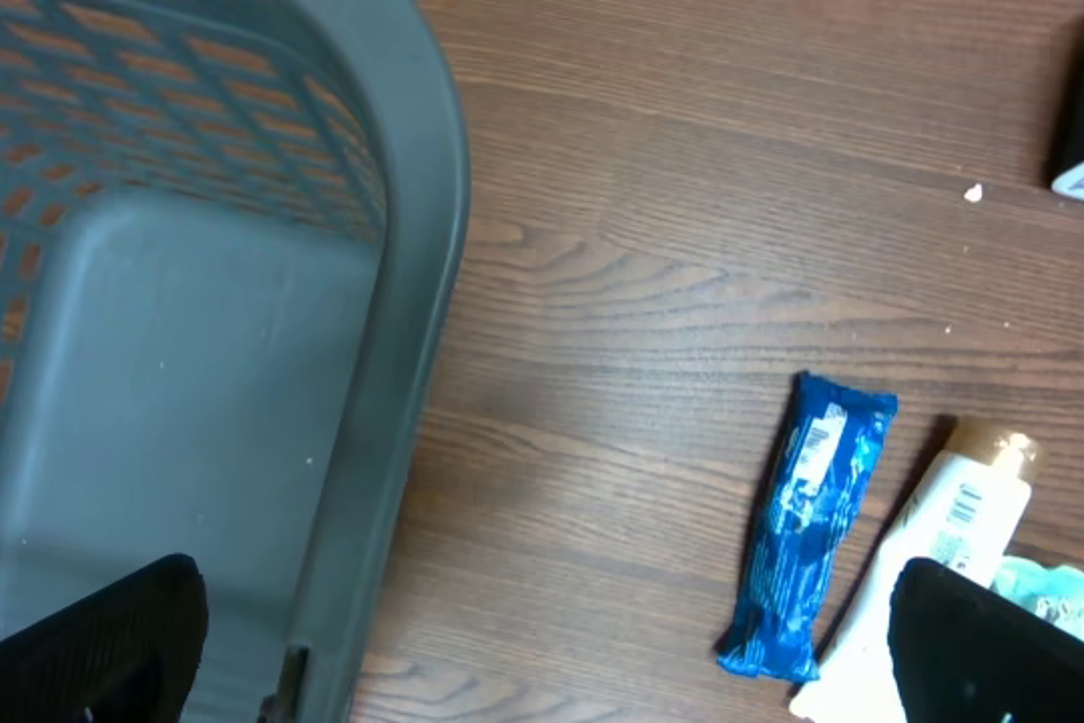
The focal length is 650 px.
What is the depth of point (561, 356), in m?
0.414
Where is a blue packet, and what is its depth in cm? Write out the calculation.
Location: (842, 420)
Edges: (764, 674), (849, 391)
Size in pixels = √((849 - 764)² + (674 - 391)²) = 295 px
Actual size ≈ 17.7 cm
Distance from the camera = focal length × actual size / size in pixels = 650 × 17.7 / 295 = 39.0 cm
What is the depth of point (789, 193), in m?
0.414
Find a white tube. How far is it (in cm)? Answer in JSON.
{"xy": [952, 529], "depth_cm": 37.3}
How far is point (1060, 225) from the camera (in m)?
0.413
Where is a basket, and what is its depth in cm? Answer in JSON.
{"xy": [181, 163], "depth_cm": 32.9}
